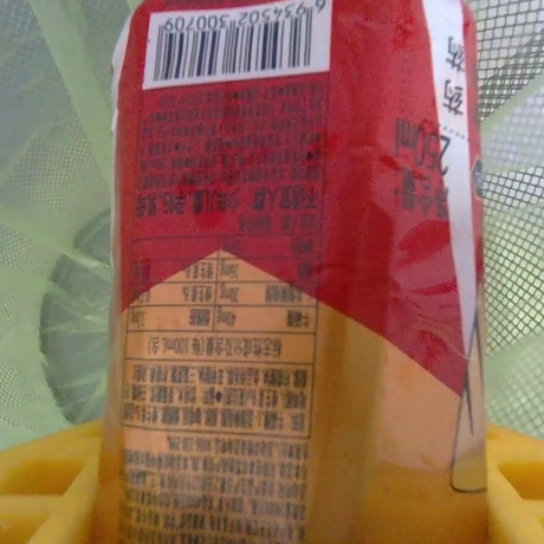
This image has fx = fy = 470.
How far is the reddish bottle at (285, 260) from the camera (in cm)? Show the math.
True span ≈ 5.0 cm
Edges: (114, 260), (481, 260)
Apparent span = 481 − 114 = 367 px
Depth = focal length × true span / apparent span = 470 × 5.0 / 367 = 6.4 cm
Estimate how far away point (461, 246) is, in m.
0.061
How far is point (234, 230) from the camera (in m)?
0.061
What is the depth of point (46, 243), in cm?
29.7
